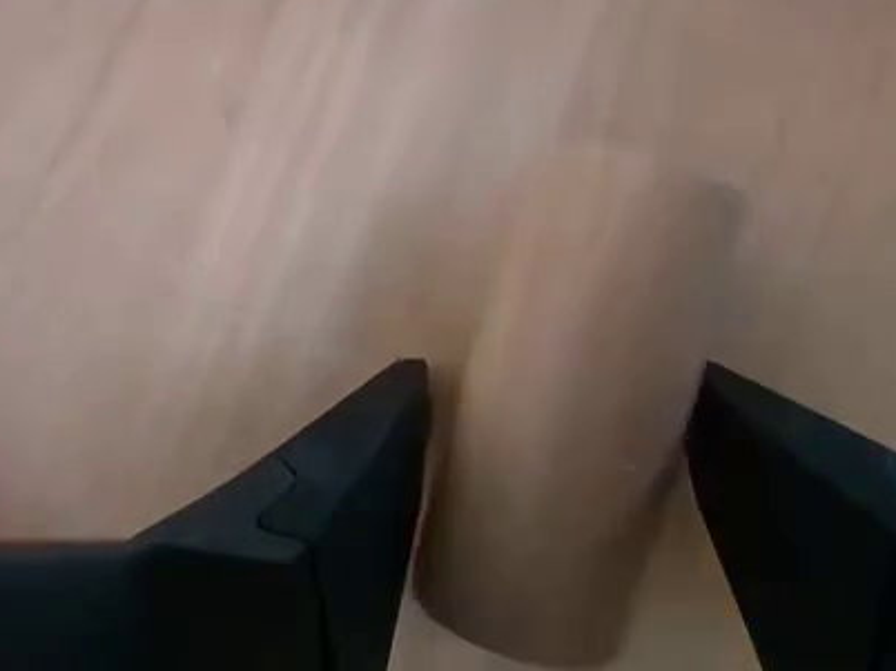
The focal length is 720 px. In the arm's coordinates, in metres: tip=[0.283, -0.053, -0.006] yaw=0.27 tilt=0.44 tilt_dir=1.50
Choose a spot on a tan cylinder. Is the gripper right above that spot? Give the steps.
Tan cylinder: pixel (587, 270)
Spot straight below the gripper: (547, 403)
Gap right in the picture ≈ 0.000 m
Gap up in the picture ≈ 0.019 m
Picture right, in the arm's axes = (cos(yaw), sin(yaw)) = (cos(0.27), sin(0.27)) = (0.964, 0.267)
Picture up, in the arm's axes = (-sin(yaw), cos(yaw)) = (-0.267, 0.964)
Move = gap right × picture right + gap up × picture up = 0.000 × (0.964, 0.267) + 0.019 × (-0.267, 0.964) = (-0.005, 0.018) m
Target = tip + move = (0.283, -0.053) + (-0.005, 0.018) = (0.278, -0.035) m
Length of the move = √((-0.005)² + 0.018²) = 0.019 m
Lined up (within 0.02 m)? 0.019 < 0.02, so yes
